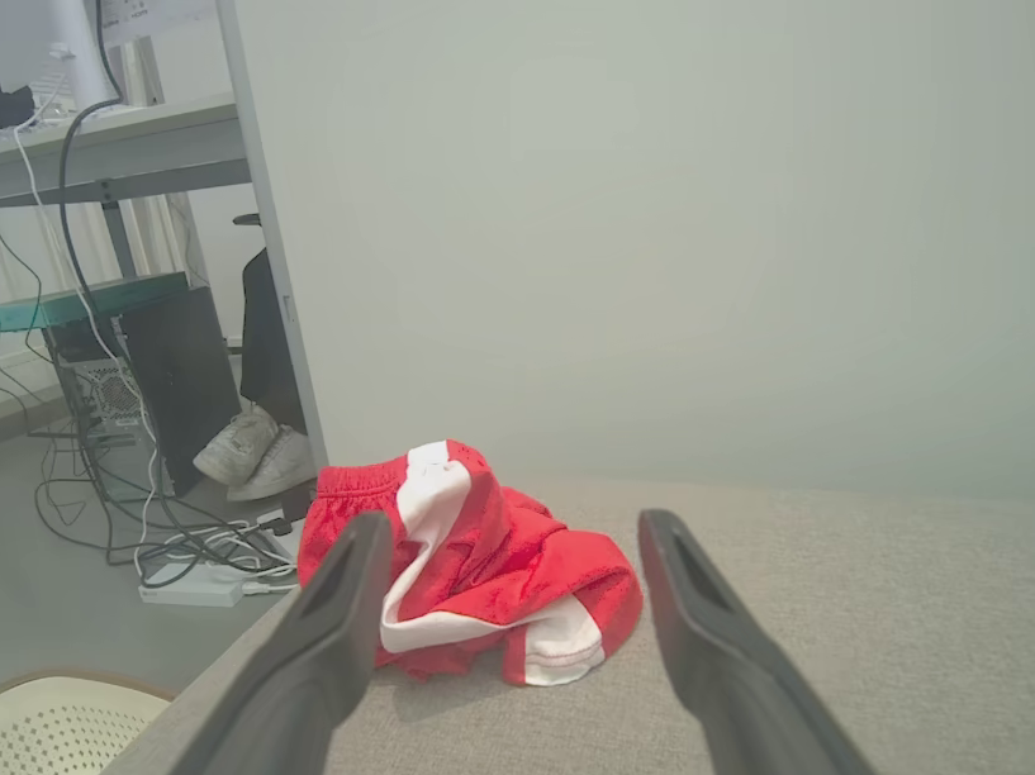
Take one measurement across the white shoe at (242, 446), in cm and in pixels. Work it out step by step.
True size ≈ 17.5 cm
Opposite edges: (211, 478), (271, 418)
Apparent size = √((271 − 211)² + (478 − 418)²) = 85 px
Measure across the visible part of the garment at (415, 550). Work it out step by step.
True size ≈ 16.8 cm
Opposite edges: (318, 486), (593, 666)
Apparent size = √((593 − 318)² + (666 − 486)²) = 329 px
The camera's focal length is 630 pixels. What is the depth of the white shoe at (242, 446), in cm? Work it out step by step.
Depth = focal length × true size / apparent size = 630 × 17.5 / 85 = 129.7 cm
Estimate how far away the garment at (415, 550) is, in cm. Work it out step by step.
Depth = focal length × true size / apparent size = 630 × 16.8 / 329 = 32.2 cm
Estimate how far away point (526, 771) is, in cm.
26.3
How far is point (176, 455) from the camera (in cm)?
132.3
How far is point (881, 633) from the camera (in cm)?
31.1
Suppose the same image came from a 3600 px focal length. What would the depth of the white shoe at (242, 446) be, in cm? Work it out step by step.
Depth = focal length × true size / apparent size = 3600 × 17.5 / 85 = 741.2 cm
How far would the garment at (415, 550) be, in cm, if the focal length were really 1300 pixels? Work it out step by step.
Depth = focal length × true size / apparent size = 1300 × 16.8 / 329 = 66.4 cm
